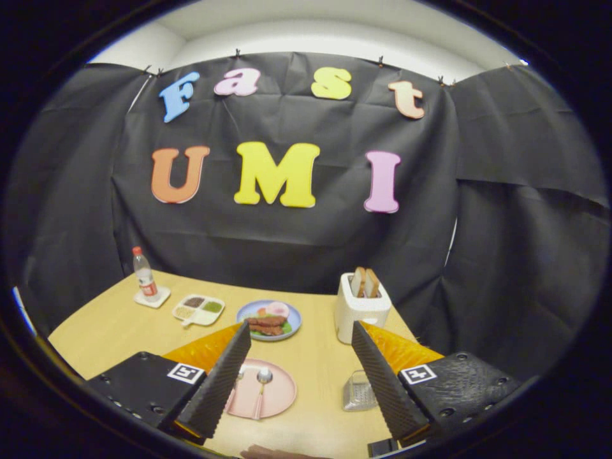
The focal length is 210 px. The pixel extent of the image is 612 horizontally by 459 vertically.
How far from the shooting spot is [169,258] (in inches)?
33.04

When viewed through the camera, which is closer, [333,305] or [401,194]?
[333,305]

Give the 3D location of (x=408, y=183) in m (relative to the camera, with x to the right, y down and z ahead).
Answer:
(0.473, -0.246, 0.850)

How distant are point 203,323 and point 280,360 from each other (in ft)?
0.850

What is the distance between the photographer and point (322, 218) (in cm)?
85.5

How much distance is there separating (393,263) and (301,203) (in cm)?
53.1

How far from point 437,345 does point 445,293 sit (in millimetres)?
340

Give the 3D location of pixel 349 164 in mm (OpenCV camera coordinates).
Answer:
(188, -326, 837)

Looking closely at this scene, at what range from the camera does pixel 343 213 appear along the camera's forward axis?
856mm

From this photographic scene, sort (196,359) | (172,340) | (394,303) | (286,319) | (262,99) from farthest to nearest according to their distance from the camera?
(394,303) → (262,99) → (286,319) → (172,340) → (196,359)

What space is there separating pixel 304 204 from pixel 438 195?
650mm

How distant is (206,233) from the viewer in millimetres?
837

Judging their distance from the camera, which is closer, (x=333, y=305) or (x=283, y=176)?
(x=333, y=305)

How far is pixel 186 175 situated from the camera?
31.45 inches

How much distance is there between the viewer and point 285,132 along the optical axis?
0.805m

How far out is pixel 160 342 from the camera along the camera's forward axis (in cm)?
36.8

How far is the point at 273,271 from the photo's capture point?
0.870m

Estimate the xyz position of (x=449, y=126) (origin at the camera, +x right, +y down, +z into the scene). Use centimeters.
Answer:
(77.4, -65.3, 76.7)

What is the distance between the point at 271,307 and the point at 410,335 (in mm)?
473

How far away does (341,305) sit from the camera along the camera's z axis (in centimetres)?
55.0

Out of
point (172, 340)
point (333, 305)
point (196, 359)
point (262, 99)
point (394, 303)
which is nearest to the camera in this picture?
point (196, 359)

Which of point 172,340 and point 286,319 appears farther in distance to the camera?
point 286,319

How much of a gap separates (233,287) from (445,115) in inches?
57.84
